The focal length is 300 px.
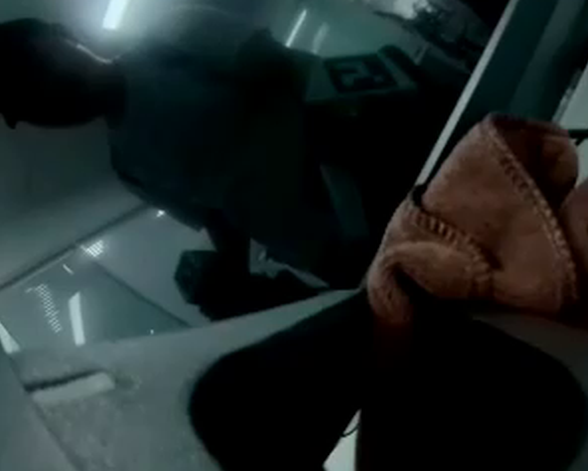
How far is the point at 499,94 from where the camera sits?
0.078m

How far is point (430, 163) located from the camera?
0.103 metres

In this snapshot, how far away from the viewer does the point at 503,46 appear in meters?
0.070

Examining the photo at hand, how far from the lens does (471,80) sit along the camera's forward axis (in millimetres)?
79

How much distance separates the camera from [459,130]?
0.086 metres

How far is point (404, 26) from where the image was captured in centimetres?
8.1

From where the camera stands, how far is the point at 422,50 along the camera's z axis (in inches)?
3.22

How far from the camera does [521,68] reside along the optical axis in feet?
0.235
